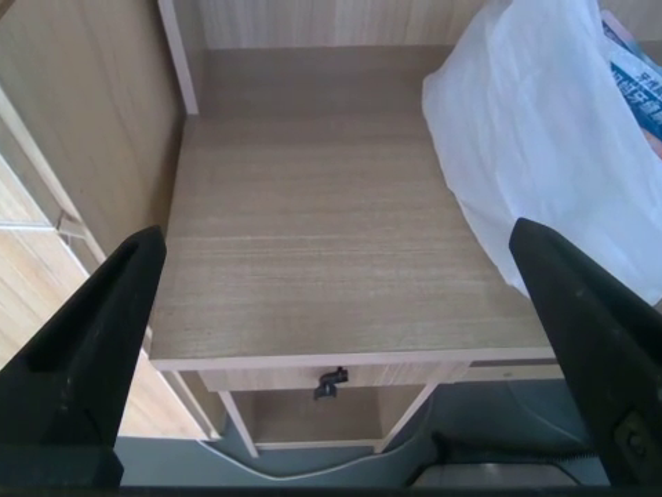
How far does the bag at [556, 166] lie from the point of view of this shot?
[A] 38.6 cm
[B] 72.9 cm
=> A
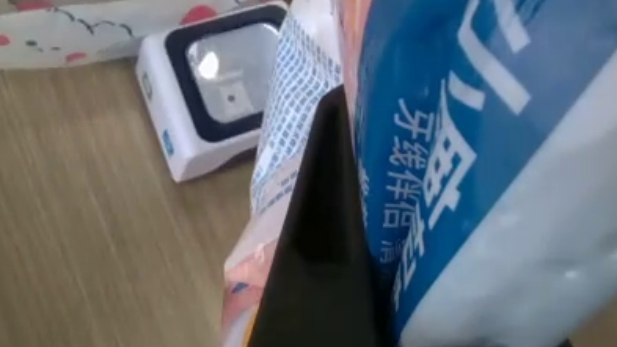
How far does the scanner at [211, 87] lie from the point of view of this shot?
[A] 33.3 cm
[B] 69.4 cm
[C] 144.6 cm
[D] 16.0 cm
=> A
